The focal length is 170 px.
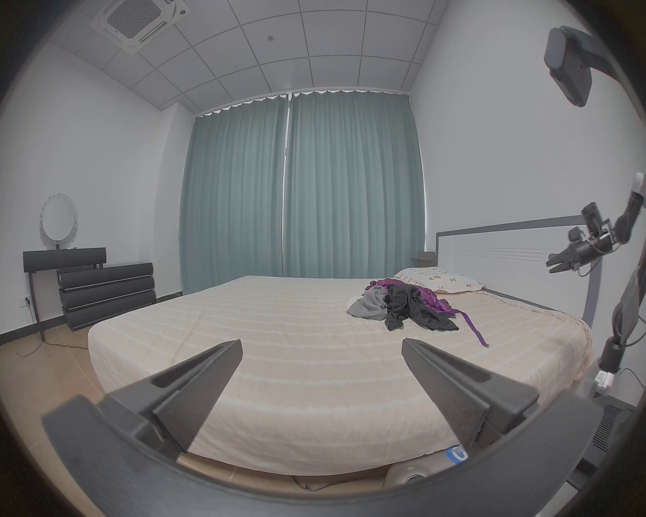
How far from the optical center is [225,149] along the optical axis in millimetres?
1983

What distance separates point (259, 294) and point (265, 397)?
31.54 inches

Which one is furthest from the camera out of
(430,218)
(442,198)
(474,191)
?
(430,218)

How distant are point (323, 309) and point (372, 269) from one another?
1.283 metres

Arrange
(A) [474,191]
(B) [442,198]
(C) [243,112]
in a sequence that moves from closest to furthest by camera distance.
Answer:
(A) [474,191] < (B) [442,198] < (C) [243,112]

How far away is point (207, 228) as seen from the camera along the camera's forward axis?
2063 millimetres

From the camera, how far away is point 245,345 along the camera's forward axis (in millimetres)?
473

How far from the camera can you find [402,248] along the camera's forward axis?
1.931 meters

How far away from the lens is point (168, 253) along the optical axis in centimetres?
191.1

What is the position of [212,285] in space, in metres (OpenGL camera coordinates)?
(-1.476, -0.358, -2.106)

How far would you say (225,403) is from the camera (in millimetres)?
258

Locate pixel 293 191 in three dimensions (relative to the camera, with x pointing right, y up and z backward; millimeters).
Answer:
(-333, 789, -1957)

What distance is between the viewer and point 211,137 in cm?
198.6

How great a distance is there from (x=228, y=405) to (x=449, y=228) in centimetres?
187.4

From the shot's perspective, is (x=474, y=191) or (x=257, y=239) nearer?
(x=474, y=191)

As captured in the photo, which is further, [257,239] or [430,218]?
[257,239]

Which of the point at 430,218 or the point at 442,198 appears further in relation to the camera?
the point at 430,218

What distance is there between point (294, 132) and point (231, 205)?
4.014 ft

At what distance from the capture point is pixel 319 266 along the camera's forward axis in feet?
6.546

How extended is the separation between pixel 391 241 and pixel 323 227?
0.803m

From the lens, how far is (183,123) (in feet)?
5.884

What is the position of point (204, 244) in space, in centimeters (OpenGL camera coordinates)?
(-159.6, 19.5, -208.0)

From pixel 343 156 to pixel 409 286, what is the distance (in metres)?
1.772
